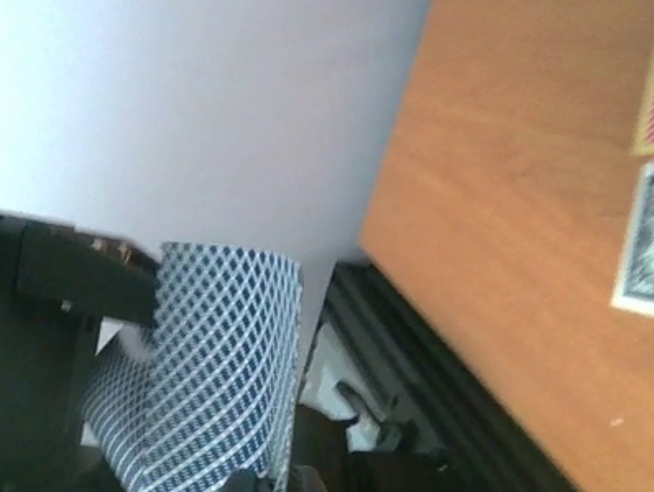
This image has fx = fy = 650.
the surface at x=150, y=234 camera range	0.61 m
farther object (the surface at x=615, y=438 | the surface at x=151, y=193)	The surface at x=151, y=193
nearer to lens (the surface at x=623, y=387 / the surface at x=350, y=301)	The surface at x=623, y=387
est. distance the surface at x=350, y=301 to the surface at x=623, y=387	0.34 m
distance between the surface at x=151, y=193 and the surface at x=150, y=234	0.04 m
